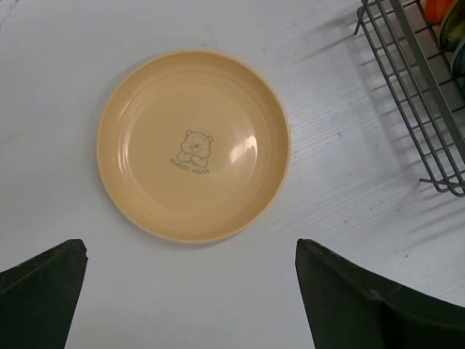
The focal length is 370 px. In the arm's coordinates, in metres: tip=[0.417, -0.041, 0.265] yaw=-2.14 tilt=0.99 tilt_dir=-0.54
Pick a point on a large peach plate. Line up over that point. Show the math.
Large peach plate: at (193, 146)
Spot straight below the gripper: (208, 244)
Error right in the picture ~ -0.014 m
Error up in the picture ~ 0.105 m
Picture right, in the arm's axes = (cos(yaw), sin(yaw)) = (cos(-2.14), sin(-2.14)) = (-0.539, -0.842)
Picture up, in the arm's axes = (-sin(yaw), cos(yaw)) = (0.842, -0.539)
Move = error right * picture right + error up * picture up = -0.014 * (-0.539, -0.842) + 0.105 * (0.842, -0.539) = (0.096, -0.045) m
Goal = tip + move = (0.417, -0.041) + (0.096, -0.045) = (0.513, -0.086) m
Distance to move = sqrt(0.096**2 + (-0.045)**2) = 0.106 m
Lined up before the move (within 0.02 m)? 0.106 >= 0.02, so no
